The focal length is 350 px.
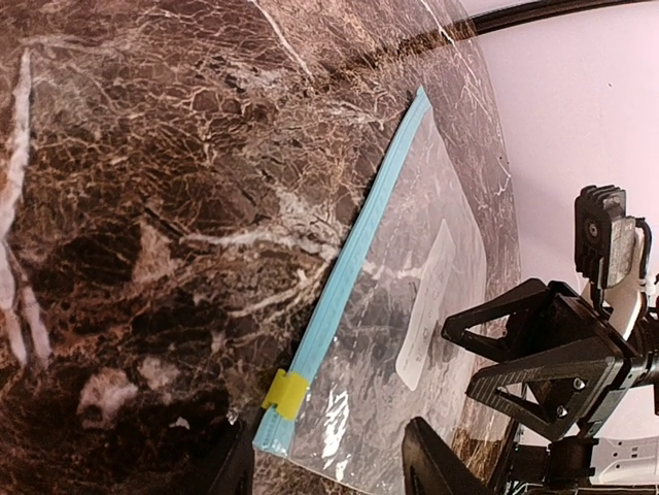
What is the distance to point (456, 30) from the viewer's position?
0.373 metres

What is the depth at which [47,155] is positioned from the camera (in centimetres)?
6.0

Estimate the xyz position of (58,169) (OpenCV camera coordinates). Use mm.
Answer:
(-59, -18, 62)

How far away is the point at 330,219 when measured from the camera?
13.6cm

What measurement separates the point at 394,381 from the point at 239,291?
10.6 centimetres

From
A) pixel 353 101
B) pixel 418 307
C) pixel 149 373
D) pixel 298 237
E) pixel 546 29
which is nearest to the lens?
pixel 149 373

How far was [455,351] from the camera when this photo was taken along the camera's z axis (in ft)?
0.795

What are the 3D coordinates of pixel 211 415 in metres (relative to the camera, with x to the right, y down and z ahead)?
(-0.031, 0.046, 0.089)

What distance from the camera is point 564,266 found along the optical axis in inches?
21.49

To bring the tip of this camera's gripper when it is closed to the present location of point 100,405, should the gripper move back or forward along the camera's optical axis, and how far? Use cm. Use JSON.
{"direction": "back", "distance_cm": 2.7}

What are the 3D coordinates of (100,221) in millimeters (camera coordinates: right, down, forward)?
(-51, -6, 70)

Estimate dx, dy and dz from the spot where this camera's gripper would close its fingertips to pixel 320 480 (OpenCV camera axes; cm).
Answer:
(-0.2, 3.8, 2.8)

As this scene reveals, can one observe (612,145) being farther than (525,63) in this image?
No

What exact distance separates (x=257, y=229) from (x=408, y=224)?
106mm

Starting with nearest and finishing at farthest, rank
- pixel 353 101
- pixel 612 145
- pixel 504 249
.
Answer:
pixel 353 101 < pixel 504 249 < pixel 612 145

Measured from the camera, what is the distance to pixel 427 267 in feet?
0.679

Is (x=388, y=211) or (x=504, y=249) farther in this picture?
(x=504, y=249)

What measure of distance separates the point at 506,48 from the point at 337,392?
0.711 m

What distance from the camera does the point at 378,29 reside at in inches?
7.43

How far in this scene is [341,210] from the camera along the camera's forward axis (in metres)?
0.142

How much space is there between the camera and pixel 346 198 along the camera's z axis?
0.146 meters

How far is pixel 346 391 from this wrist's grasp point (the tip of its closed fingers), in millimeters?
46

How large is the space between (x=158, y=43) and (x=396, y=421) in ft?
0.635

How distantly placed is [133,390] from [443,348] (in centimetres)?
20.0

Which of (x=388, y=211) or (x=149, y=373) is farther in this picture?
(x=388, y=211)

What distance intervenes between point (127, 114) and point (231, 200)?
1.54 inches

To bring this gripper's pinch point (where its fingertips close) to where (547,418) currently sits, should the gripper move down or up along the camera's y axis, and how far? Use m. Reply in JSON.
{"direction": "down", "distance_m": 0.044}
